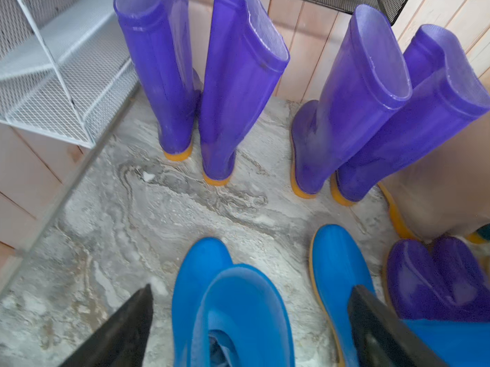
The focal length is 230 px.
> Vertically, in the tool's frame, how far is it from the tool tip's line to the purple rain boot at <366, 92> in millimetres?
up by 41
> The purple rain boot at <366, 92> — depth in millimetres? Number only.
243
> Looking at the gripper, is the purple rain boot at <366, 92> off to its left or its right?
right
